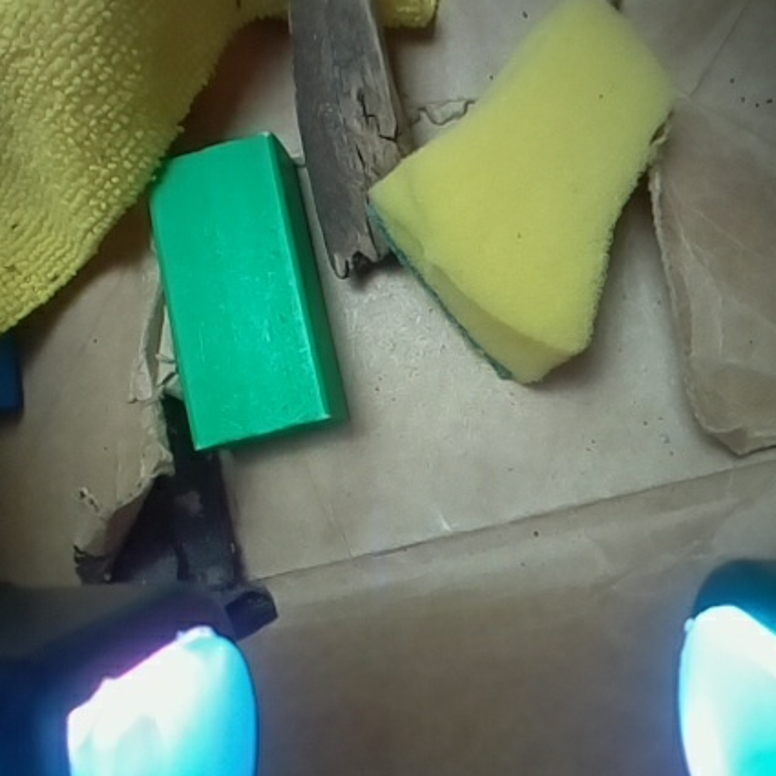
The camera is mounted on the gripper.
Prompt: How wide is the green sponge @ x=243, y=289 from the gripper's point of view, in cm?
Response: 3.1 centimeters.

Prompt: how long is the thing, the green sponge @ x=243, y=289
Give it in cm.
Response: 6.0 centimeters.

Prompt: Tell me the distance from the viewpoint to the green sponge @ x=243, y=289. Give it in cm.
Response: 11.8 centimeters.

